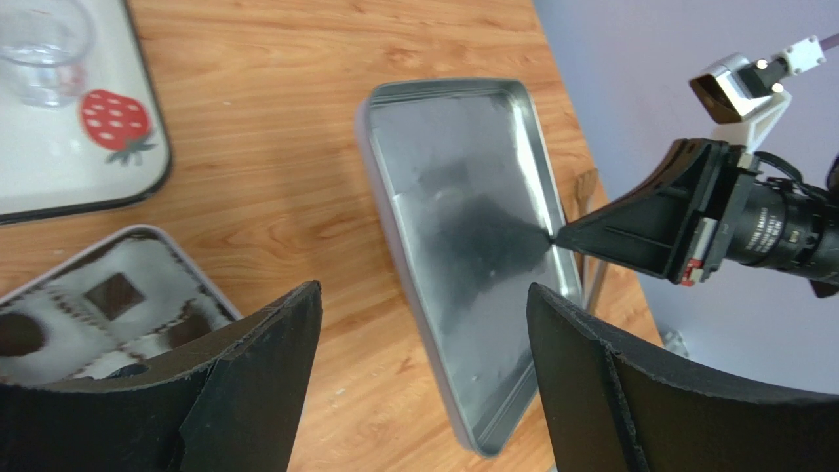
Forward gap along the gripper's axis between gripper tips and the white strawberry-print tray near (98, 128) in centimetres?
Roughly 19.2 cm.

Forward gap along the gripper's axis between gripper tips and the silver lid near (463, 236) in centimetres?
Roughly 8.6 cm.

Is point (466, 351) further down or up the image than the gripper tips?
Down.

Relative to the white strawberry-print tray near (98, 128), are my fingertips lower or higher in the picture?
Lower.

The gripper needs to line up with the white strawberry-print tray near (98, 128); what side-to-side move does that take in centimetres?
Left 25.5 cm.

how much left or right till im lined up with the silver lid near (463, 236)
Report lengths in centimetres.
Right 2.3 cm.

